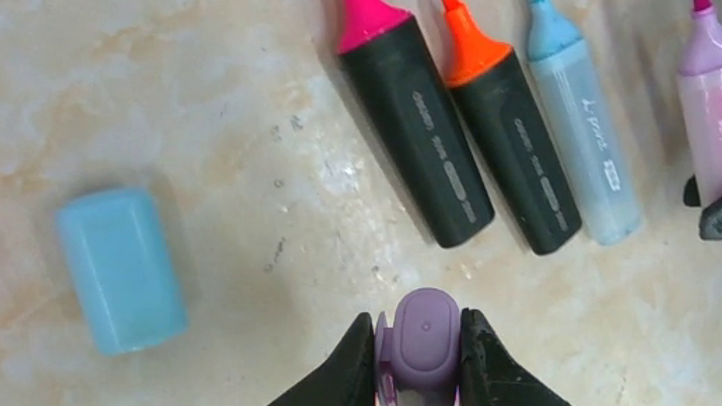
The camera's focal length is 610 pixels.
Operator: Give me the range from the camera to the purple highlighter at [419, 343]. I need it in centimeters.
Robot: 12.3 centimeters
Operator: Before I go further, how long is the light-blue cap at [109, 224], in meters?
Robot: 0.041 meters
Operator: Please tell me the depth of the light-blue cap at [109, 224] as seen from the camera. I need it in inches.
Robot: 5.8 inches
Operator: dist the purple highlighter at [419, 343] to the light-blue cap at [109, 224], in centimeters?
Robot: 8.4 centimeters
